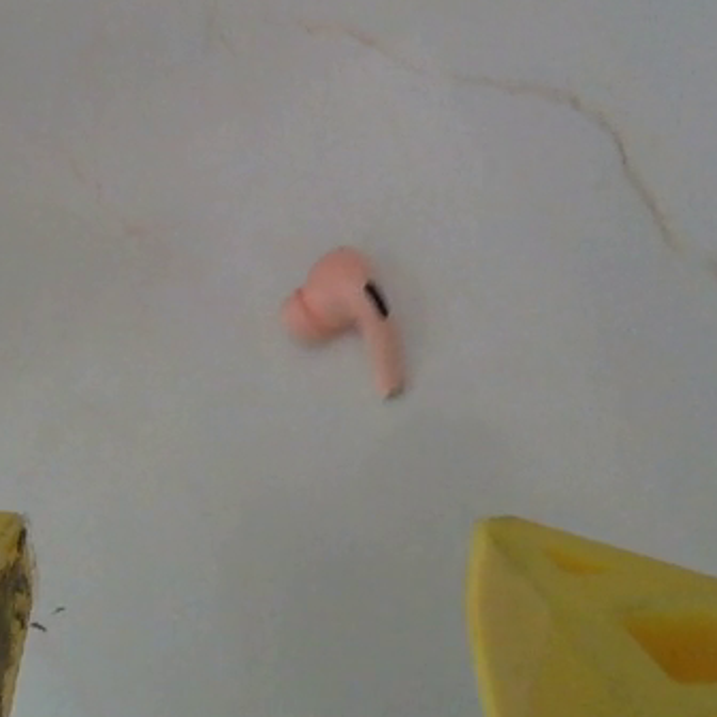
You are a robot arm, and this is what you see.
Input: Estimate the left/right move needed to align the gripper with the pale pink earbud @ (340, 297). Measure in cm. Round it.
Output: 2 right
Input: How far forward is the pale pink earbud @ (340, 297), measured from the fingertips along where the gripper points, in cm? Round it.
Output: 8
